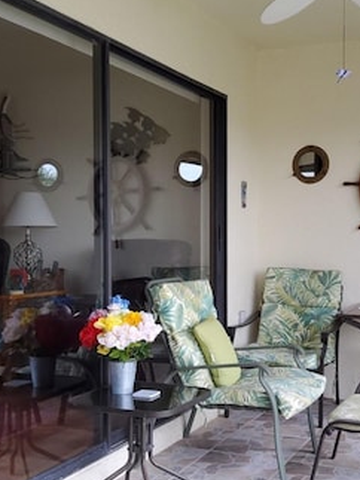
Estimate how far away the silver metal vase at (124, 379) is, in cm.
309.0
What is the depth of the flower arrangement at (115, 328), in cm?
301.2
